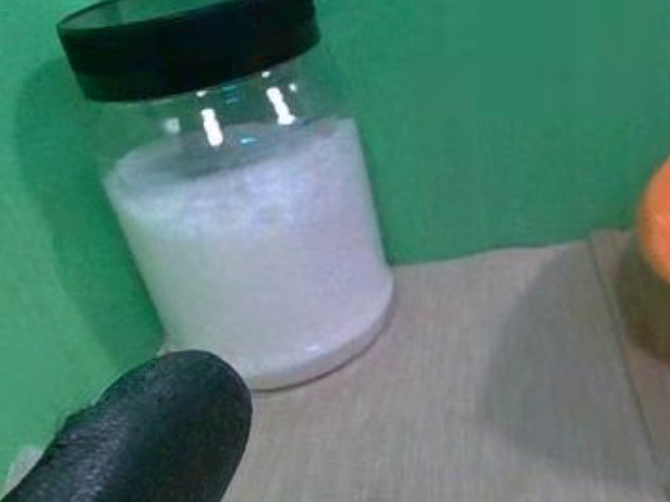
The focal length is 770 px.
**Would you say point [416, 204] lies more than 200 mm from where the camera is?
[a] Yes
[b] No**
a

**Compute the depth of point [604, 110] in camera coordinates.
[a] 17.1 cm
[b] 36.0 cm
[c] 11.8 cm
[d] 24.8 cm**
b

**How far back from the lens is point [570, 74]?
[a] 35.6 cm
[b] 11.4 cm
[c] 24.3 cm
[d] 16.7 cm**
a

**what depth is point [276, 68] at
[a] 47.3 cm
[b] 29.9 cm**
b

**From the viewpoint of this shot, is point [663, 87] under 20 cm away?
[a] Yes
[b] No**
b

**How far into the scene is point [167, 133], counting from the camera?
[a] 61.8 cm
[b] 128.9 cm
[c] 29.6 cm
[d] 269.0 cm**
c

